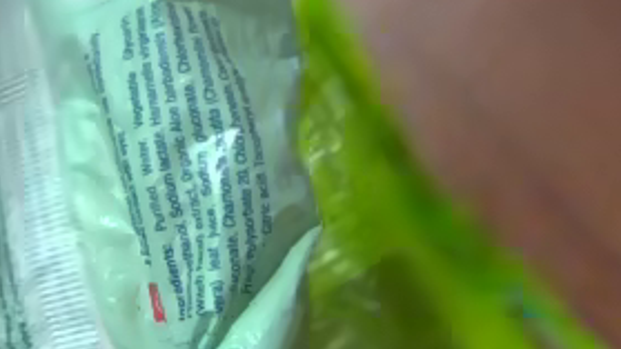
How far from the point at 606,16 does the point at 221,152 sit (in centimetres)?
16.2

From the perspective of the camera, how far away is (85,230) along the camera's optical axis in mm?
100

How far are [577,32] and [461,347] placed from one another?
0.321 ft

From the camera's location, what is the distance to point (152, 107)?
0.304ft

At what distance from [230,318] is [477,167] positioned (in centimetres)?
13.6

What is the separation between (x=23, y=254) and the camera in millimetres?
107

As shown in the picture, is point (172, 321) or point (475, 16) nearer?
point (172, 321)

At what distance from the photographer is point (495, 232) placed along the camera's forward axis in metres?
0.21

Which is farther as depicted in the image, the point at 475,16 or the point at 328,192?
the point at 475,16

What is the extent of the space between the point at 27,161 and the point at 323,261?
10.0 cm

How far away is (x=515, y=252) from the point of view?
0.672 ft

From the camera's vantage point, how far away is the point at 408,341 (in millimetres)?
184

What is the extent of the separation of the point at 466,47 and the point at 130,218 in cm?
14.9

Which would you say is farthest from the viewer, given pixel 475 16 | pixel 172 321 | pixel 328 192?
pixel 475 16

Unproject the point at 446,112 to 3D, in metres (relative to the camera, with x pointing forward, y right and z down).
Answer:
(0.216, 0.039, -0.018)

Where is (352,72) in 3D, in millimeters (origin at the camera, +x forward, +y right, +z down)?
(194, 11, -27)

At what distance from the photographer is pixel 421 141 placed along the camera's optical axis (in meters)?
0.22

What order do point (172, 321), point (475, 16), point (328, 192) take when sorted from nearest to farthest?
point (172, 321) < point (328, 192) < point (475, 16)

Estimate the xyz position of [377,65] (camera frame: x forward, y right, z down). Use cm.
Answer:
(22.3, 2.0, -3.3)

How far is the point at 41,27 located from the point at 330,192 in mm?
104

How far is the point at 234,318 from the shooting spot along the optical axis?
9.0 cm

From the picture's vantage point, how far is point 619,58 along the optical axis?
21.1cm
